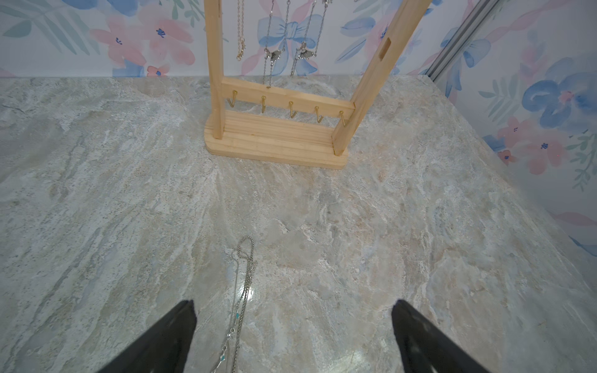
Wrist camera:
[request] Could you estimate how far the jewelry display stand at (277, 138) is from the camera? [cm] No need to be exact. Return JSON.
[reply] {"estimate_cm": 37}
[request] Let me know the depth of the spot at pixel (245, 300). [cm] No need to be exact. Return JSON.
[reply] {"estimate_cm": 25}
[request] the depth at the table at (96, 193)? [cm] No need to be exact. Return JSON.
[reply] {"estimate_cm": 27}
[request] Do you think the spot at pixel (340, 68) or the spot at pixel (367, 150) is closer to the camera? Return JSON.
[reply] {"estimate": "spot at pixel (367, 150)"}
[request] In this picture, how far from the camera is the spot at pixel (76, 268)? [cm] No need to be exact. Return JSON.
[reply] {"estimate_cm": 23}
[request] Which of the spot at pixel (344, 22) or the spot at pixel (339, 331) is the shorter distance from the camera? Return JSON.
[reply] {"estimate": "spot at pixel (339, 331)"}
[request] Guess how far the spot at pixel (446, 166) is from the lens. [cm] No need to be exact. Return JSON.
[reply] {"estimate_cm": 45}
